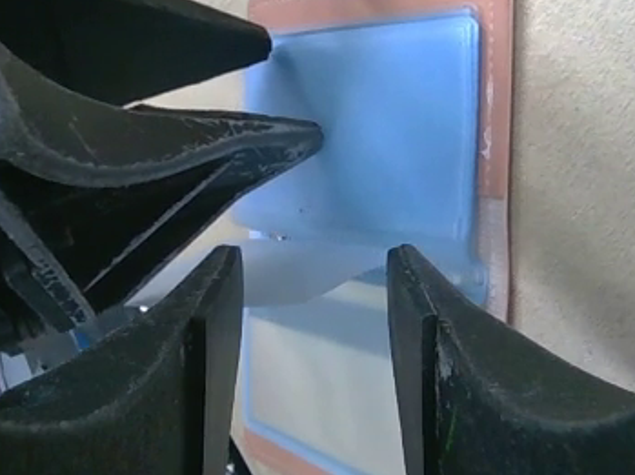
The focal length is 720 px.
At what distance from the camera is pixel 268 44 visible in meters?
0.210

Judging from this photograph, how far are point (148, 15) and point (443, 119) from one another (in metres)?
0.078

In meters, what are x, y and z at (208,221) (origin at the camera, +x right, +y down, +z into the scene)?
(-0.030, -0.005, 0.198)

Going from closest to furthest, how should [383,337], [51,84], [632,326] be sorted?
[51,84] < [632,326] < [383,337]

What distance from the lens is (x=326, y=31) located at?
208mm

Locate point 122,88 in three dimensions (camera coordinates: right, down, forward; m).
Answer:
(-0.055, -0.042, 0.198)

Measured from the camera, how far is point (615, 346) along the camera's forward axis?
15.7 centimetres

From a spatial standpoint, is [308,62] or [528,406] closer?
[528,406]

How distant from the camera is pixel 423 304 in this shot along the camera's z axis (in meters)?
0.107

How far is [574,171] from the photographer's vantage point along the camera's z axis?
15.9 cm

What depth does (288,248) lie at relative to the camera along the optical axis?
22.3 centimetres

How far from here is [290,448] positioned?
25.1 centimetres

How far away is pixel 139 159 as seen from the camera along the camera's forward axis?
13.9 centimetres

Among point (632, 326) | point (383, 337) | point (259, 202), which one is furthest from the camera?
point (259, 202)

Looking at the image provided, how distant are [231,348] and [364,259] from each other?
82 mm

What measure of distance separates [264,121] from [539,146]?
6.8 centimetres

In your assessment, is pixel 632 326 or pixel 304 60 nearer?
pixel 632 326

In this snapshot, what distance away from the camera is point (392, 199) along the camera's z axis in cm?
19.3

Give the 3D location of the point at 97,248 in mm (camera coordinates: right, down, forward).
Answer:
(-51, 2, 167)

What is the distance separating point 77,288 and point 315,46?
0.099 meters

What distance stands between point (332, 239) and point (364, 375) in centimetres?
4.2

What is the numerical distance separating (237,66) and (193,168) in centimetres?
5.4
